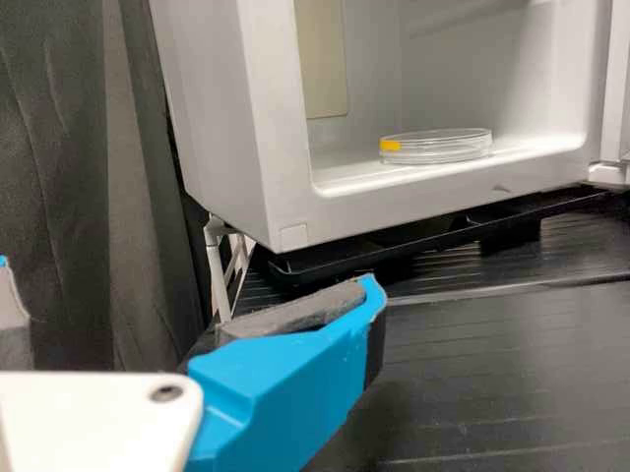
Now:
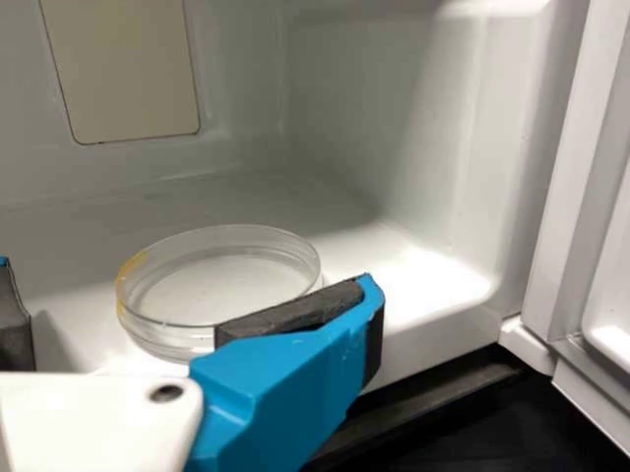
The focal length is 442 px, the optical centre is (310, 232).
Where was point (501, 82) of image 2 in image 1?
[574, 25]
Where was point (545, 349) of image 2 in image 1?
[618, 168]
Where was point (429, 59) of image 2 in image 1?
[527, 27]
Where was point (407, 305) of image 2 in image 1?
[535, 151]
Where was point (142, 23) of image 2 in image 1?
[318, 43]
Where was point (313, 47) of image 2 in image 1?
[429, 47]
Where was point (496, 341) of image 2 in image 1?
[585, 180]
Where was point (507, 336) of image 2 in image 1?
[593, 174]
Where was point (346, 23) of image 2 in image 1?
[460, 24]
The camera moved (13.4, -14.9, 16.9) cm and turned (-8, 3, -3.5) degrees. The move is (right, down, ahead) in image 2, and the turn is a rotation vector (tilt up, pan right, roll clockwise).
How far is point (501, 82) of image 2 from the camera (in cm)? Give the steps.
In image 1: (574, 25)
Lens distortion: small
Corrected for the turn = (574, 25) rotated by (8, -3, 3.5) degrees = (576, -31)
Parallax in y = -31 - 82 = -113 px
Pixels from centre = -31 - 232 = -263 px
Depth = (focal length * move down - pixels from centre * move ahead) / parallax = (442 * (-14.9) - (-263) * 16.9) / (-113) = (-6585.8 - (-4444.7)) / (-113) = -2141.1 / (-113) = 18.9 cm
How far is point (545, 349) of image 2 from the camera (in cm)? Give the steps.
In image 1: (618, 168)
Lens distortion: small
Corrected for the turn = (618, 168) rotated by (8, -3, 3.5) degrees = (598, 125)
Parallax in y = 125 - 349 = -224 px
Pixels from centre = 125 - 232 = -107 px
Depth = (focal length * move down - pixels from centre * move ahead) / parallax = (442 * (-14.9) - (-107) * 16.9) / (-224) = (-6585.8 - (-1808.3)) / (-224) = -4777.5 / (-224) = 21.3 cm
